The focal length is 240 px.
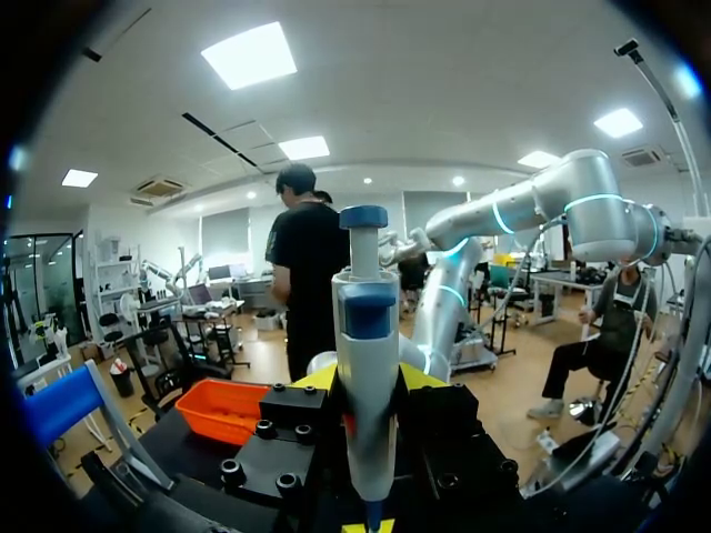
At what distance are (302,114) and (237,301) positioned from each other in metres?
2.059

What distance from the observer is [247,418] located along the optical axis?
0.487 meters

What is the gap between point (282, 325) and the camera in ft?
11.860

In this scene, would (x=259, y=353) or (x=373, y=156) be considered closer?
(x=259, y=353)

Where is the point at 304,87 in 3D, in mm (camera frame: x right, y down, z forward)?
(-537, -1649, 1486)

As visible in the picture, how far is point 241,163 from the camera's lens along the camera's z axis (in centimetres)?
281.4

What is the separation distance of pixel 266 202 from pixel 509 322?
211.38 inches

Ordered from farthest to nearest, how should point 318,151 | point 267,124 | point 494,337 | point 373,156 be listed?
point 373,156, point 318,151, point 494,337, point 267,124

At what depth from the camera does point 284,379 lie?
6.727 feet

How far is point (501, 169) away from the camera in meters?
3.517

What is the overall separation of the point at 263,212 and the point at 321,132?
3281 millimetres

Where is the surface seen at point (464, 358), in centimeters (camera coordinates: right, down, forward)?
(89.4, 73.4, 194.6)

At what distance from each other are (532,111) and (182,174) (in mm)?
4698

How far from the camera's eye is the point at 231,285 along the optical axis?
484.8cm

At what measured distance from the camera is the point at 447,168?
356.2 cm

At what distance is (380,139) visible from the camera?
271.4 centimetres

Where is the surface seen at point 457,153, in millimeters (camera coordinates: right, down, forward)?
(1401, -1941, 3125)

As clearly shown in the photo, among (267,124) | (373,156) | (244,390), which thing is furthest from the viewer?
(373,156)

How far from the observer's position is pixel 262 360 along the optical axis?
2440mm

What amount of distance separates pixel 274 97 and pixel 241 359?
284.2 centimetres

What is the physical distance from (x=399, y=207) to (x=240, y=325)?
13.539 feet

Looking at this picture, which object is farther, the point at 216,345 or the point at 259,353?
the point at 259,353

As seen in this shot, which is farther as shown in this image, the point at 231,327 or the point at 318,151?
the point at 318,151
